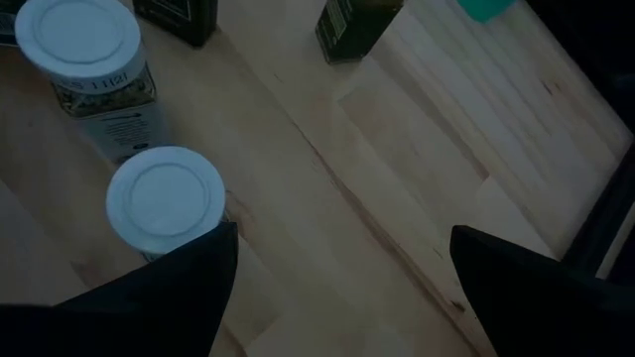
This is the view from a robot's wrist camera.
Can you confirm the jaws are lined up with the lid at x=166, y=188 to within 3.2 cm? -> No
From the fingertips, how would one move along the gripper's axes to arrive at the small black box at x=184, y=16? Reply in plain English. -> To get to the small black box at x=184, y=16: 11.1 cm to the left, 8.6 cm up and 16.7 cm forward.
Fingertips to the jar at x=77, y=36: how far? Reply in plain English. -> That's about 13.9 cm.
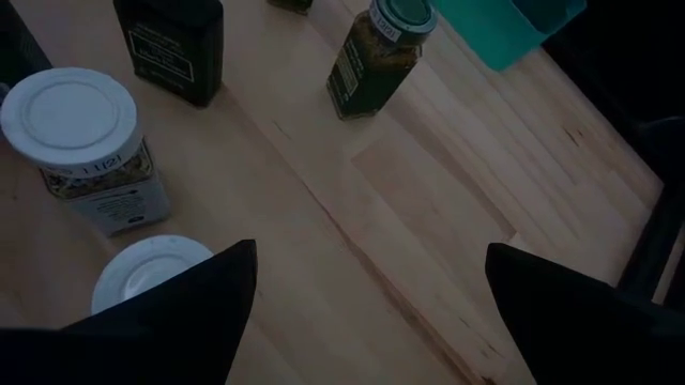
From the fingertips, how would one move along the gripper's axes to arrive at the green-lidded jar at x=379, y=55? Reply in plain English. -> To get to the green-lidded jar at x=379, y=55: 1.3 cm to the right, 6.1 cm up and 16.2 cm forward.
Fingertips to the lid at x=67, y=112: how far? Reply in plain English. -> That's about 13.3 cm.
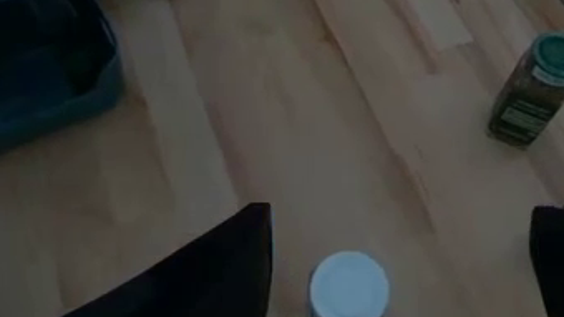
From the fingertips, how would one move along the gripper's axes to arrive at the lid at x=349, y=279? Reply in plain English. -> To get to the lid at x=349, y=279: 1.7 cm to the left, 13.0 cm down and 16.2 cm forward.
Fingertips to the green-lidded jar at x=551, y=65: how far? Reply in plain English. -> That's about 33.3 cm.
